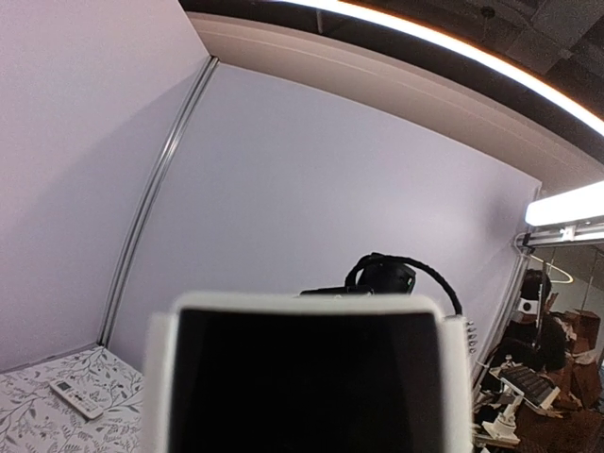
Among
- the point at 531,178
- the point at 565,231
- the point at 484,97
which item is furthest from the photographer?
the point at 484,97

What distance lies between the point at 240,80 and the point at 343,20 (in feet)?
6.488

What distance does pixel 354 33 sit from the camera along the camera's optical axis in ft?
7.562

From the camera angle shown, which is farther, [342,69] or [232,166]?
[342,69]

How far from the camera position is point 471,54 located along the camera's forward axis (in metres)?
1.623

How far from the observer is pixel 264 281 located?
80.9 centimetres

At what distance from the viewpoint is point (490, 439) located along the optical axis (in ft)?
3.149

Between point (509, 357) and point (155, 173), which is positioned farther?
point (155, 173)

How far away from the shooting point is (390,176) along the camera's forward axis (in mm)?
804

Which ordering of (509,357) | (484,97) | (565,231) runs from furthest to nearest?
(484,97), (509,357), (565,231)

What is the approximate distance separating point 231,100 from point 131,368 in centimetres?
81.8

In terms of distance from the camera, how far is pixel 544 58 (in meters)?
1.646

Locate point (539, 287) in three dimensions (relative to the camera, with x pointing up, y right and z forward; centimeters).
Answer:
(-16.9, 62.3, 66.5)

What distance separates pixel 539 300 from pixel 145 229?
3.581 ft

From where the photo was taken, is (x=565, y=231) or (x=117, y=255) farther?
(x=117, y=255)

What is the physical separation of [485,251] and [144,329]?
0.975m

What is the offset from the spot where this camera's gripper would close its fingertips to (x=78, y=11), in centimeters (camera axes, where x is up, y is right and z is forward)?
(42.6, -39.2, 30.1)

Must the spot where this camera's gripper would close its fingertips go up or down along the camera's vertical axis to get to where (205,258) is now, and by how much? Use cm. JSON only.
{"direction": "down", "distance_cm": 4.4}

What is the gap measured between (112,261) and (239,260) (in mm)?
372

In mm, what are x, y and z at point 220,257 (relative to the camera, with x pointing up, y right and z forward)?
(-92, -207, 828)

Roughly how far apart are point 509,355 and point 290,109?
90.0cm

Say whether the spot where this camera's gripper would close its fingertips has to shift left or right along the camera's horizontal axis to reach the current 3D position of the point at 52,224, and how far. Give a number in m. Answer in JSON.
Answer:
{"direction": "left", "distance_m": 0.518}

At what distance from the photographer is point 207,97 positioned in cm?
88.4

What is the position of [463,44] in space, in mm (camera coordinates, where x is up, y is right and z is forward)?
(1089, 1012, 1597)

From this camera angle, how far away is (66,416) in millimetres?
450

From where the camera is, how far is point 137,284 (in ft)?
2.780

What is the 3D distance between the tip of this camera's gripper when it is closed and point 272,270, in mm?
723
